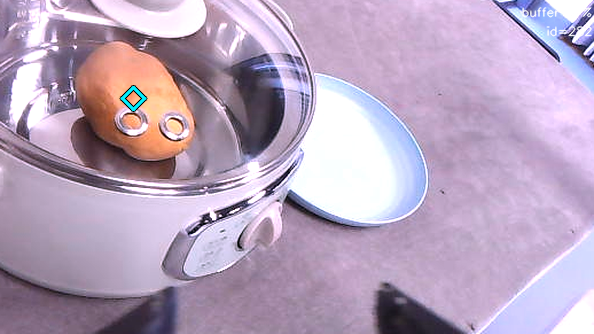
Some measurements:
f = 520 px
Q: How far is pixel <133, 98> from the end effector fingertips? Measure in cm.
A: 26.3 cm.
